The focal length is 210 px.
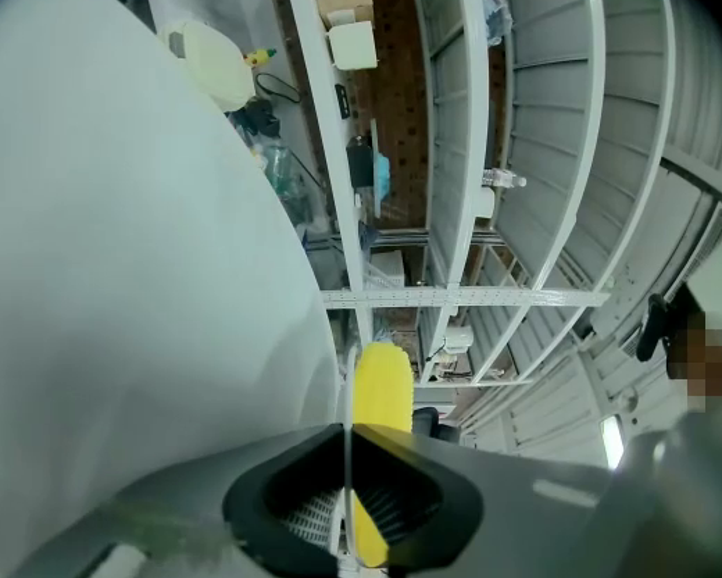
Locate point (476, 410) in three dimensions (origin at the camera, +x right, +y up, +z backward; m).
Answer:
(2.161, -2.127, -3.208)

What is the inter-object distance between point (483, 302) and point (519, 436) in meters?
3.090

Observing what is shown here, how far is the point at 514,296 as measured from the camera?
2.879ft

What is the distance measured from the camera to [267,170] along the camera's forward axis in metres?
0.783

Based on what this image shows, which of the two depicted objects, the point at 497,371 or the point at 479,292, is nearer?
the point at 479,292

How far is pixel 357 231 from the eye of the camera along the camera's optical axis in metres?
0.829

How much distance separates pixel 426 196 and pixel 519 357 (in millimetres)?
1431

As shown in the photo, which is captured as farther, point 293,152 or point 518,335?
point 518,335

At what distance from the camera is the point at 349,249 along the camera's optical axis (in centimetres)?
80.2

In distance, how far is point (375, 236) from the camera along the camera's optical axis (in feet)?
2.966

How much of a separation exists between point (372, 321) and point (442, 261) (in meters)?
0.614

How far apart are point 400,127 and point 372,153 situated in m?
0.566

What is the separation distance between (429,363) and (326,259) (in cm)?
99.2

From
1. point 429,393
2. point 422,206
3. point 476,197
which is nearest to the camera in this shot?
point 476,197

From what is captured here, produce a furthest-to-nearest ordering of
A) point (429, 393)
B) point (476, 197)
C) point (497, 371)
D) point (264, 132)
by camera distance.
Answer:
1. point (429, 393)
2. point (497, 371)
3. point (264, 132)
4. point (476, 197)

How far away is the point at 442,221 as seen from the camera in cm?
97.9

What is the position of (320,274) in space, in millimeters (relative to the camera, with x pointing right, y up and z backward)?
(-301, 111, -1534)

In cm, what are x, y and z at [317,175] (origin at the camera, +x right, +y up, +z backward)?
(-23.7, 65.4, -112.9)

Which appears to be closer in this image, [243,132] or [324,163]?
[243,132]

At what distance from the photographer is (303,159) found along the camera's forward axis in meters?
1.056

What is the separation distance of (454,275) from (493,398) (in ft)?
10.030

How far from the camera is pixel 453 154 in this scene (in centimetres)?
72.1

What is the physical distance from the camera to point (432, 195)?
45.13 inches
